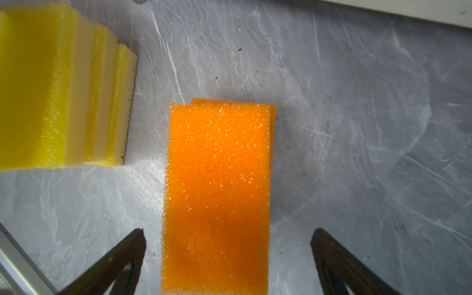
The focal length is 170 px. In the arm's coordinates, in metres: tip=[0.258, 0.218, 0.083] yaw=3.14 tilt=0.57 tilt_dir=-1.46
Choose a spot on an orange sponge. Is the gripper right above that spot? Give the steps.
Orange sponge: pixel (217, 211)
Where the gripper would land: (233, 233)
Offset right in the image ≈ -0.010 m
Offset up in the image ≈ 0.012 m
Image right, in the arm's axes = (cos(yaw), sin(yaw)) = (cos(3.14), sin(3.14)) = (-1.000, 0.002)
Image up, in the arm's axes = (-sin(yaw), cos(yaw)) = (-0.002, -1.000)
Move = offset right × image right + offset up × image up = -0.010 × (-1.000, 0.002) + 0.012 × (-0.002, -1.000) = (0.010, -0.012) m
Target = tip + move = (0.258, 0.218) + (0.010, -0.012) = (0.268, 0.206) m
Length of the move = √(0.010² + (-0.012)²) = 0.016 m
Lined up (within 0.02 m)? 0.016 < 0.02, so yes
